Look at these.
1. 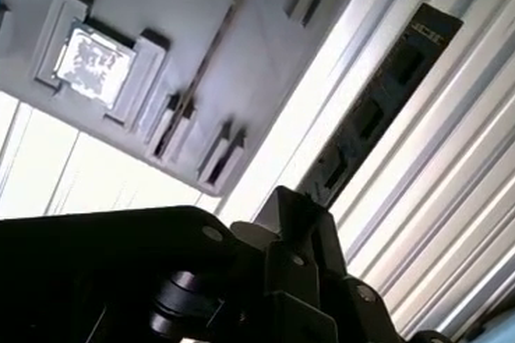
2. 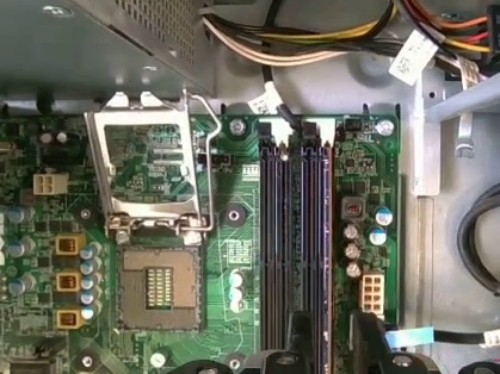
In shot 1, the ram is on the right.
